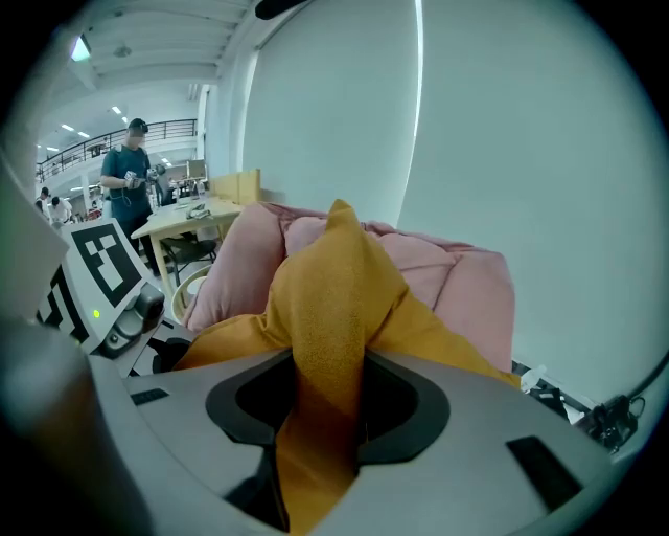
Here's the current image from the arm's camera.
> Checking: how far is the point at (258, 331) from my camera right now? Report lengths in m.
Roughly 0.115 m from the viewpoint.
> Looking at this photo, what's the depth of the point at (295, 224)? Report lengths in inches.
I'd estimate 14.1 in.
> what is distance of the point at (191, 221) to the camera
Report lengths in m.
Close to 0.693 m.
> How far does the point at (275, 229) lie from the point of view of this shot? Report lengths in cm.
It's about 35.8 cm away.
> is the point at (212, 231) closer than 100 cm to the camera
no
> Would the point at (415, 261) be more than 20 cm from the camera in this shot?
yes
